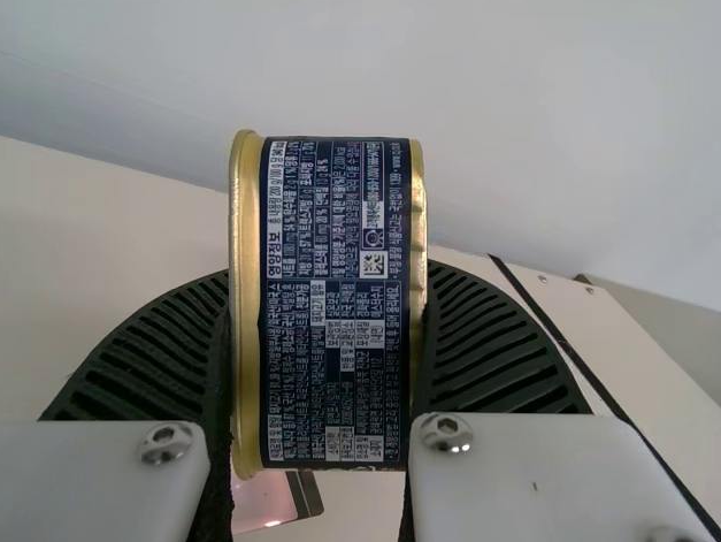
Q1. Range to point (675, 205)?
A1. 72.8 centimetres

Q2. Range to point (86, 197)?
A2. 28.4 centimetres

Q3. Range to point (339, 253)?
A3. 10.4 centimetres

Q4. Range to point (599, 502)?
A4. 5.8 centimetres

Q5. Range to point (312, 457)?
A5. 10.6 centimetres

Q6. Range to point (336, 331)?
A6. 10.4 centimetres

